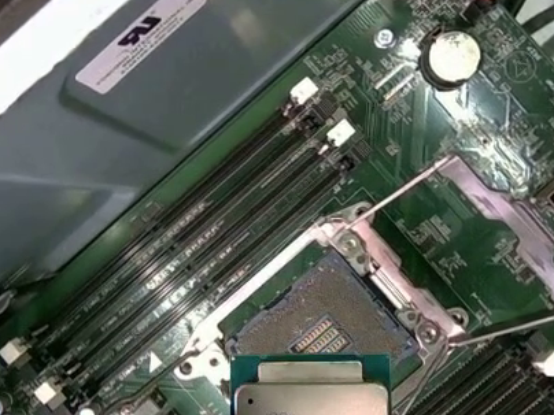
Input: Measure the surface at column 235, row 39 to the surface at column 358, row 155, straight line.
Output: 0.067 m.
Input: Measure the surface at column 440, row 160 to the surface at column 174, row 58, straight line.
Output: 0.124 m.
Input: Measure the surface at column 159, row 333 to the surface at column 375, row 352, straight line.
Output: 0.086 m.
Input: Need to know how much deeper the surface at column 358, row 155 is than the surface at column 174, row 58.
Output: 0.066 m.
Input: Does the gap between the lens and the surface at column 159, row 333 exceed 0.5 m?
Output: Nope.
